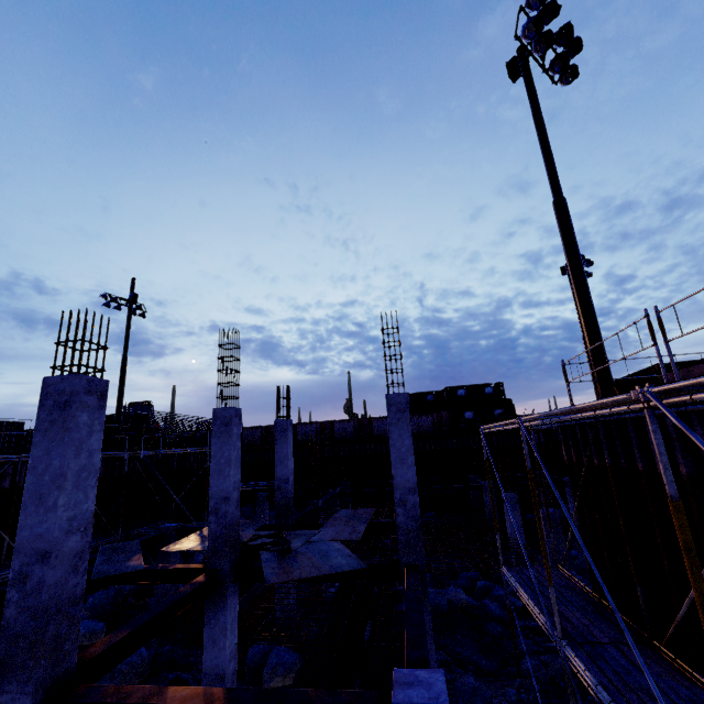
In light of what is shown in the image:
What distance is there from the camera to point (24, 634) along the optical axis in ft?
14.8

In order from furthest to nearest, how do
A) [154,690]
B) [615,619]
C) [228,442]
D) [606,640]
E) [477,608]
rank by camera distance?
[477,608], [228,442], [615,619], [606,640], [154,690]

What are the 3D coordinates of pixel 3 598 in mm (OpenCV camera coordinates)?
(-8562, 6073, 8656)

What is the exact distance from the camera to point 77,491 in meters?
5.16

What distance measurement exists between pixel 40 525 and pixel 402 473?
276 inches

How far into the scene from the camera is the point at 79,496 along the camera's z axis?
519cm

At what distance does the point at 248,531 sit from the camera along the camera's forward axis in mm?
12789

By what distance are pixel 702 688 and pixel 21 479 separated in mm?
20858

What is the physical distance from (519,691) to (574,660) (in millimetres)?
3700

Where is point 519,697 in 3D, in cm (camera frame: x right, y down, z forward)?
(378, 779, 793)

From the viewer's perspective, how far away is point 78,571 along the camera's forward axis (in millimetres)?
5062

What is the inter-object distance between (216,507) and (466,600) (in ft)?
36.8

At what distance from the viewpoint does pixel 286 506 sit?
46.1 ft

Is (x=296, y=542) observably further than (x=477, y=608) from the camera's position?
No

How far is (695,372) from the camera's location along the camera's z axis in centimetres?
650

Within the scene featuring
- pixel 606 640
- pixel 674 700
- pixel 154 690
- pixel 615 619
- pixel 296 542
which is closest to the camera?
pixel 154 690

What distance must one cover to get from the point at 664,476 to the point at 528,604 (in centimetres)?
655

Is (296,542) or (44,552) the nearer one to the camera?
(44,552)

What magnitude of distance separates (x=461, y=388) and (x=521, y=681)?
102ft

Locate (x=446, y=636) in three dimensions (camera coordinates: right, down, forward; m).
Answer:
(3.19, 9.64, 11.94)

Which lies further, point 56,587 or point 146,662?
point 146,662

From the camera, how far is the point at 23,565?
4730 millimetres

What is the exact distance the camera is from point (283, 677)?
434 inches
